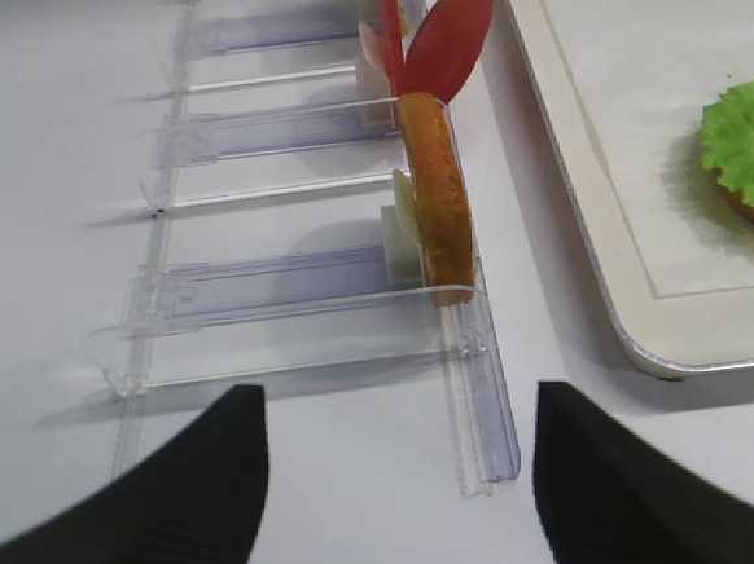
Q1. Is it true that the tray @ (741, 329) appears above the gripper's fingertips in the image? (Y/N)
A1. Y.

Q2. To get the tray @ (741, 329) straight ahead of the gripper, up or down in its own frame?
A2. Down.

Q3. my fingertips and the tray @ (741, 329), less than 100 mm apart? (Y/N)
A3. N.

